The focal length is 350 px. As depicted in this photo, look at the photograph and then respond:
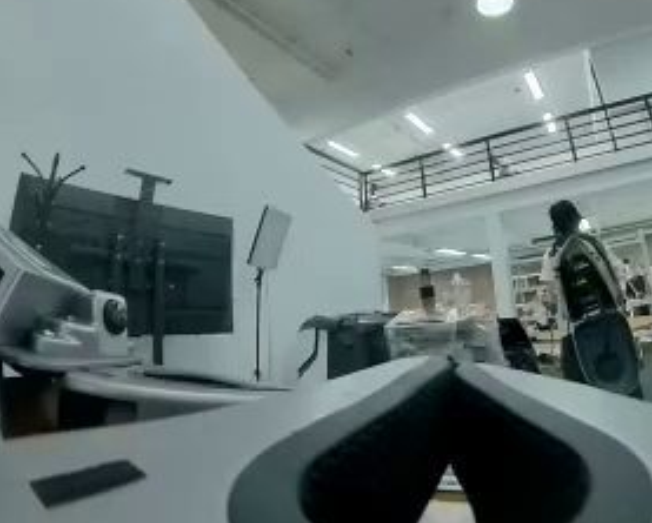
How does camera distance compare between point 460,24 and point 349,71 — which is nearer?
point 460,24

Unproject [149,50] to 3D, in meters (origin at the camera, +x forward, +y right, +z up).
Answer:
(2.160, -1.258, 1.291)

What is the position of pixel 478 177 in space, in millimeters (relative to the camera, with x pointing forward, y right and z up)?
(4826, 2217, 1212)

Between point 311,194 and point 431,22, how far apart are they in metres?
3.84

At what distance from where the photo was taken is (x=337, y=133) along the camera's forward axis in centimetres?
742.7

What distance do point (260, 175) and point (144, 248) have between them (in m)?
1.22

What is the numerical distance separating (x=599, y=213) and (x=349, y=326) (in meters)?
4.48

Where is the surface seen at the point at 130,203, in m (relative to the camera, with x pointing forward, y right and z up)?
(1.909, -1.041, 0.263)

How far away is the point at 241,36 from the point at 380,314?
212.44 inches

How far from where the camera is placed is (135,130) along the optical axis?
2107 millimetres

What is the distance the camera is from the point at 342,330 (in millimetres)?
2411

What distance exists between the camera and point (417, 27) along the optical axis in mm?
4820

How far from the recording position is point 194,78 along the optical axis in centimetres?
243.2

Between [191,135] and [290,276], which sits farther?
[290,276]

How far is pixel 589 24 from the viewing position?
3476 mm

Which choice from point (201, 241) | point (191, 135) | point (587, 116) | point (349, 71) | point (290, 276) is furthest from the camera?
point (349, 71)

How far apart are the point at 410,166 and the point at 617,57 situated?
3.88 metres

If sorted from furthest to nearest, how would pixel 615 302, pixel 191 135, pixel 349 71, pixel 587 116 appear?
pixel 349 71 → pixel 587 116 → pixel 191 135 → pixel 615 302

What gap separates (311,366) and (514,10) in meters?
5.54

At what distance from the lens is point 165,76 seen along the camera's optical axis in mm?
2257

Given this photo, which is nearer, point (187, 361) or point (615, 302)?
point (615, 302)

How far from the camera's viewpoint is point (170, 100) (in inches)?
90.26

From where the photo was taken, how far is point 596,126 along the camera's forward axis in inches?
143.29
